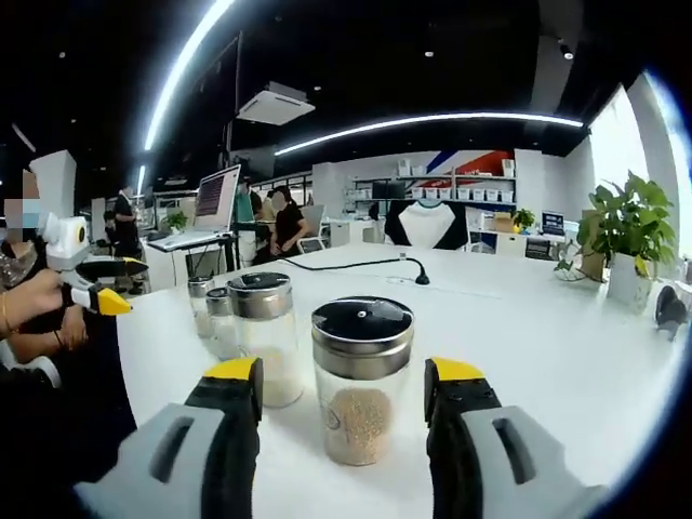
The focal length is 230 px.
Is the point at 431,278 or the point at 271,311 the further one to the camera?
the point at 431,278

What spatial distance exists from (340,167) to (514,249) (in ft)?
15.898

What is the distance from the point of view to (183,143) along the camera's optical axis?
0.810 metres

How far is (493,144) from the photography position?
373.0cm

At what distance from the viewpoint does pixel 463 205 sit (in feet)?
3.552

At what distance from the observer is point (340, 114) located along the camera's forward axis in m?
3.542

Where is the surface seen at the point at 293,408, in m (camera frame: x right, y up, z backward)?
(-0.047, -0.141, -0.177)

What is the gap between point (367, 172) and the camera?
5.509m

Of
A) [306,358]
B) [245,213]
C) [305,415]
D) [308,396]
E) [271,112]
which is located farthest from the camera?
[271,112]

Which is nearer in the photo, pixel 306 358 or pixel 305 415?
pixel 305 415

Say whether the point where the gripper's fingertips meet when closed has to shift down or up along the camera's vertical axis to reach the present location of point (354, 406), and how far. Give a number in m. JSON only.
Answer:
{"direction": "down", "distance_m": 0.020}

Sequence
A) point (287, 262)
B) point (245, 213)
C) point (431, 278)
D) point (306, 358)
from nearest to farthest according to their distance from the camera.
1. point (306, 358)
2. point (431, 278)
3. point (287, 262)
4. point (245, 213)

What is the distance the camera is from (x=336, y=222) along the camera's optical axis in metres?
3.607

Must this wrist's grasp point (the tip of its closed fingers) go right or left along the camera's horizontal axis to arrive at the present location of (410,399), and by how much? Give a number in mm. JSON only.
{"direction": "right", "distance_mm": 54}

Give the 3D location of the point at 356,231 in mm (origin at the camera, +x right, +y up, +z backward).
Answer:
(205, 431, -3687)

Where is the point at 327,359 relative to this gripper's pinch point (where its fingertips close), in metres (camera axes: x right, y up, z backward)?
(-0.019, 0.009, 0.030)

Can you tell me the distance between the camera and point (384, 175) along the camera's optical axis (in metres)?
5.328

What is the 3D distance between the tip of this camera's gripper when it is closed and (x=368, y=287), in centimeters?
40.9

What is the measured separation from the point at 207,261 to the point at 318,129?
11.381 ft

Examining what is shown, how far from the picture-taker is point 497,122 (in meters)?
3.158

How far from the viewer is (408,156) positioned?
503.4 cm

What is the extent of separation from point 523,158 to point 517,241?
114.27 inches

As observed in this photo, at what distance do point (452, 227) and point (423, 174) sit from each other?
435.3cm

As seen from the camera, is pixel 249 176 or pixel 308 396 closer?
pixel 308 396

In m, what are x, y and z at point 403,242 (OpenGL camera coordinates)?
(0.330, 0.086, -1.218)

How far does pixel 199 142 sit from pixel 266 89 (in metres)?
2.296

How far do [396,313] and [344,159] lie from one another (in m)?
6.364
